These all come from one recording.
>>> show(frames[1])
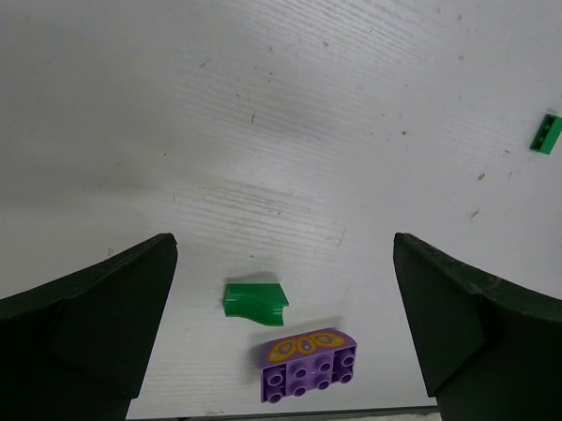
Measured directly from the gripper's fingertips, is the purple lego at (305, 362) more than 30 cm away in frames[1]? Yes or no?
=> no
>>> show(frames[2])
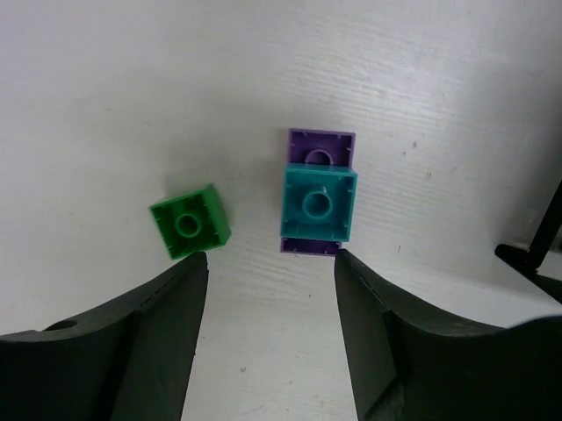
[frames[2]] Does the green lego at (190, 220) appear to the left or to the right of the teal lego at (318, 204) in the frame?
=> left
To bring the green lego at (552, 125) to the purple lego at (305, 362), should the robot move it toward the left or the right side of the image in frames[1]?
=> left
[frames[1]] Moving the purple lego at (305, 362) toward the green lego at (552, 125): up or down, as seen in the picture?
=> up
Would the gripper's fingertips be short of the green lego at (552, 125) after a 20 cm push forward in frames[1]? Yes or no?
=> no
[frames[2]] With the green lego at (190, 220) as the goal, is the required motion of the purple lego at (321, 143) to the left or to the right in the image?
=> left
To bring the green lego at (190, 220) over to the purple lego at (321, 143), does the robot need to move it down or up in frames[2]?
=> up
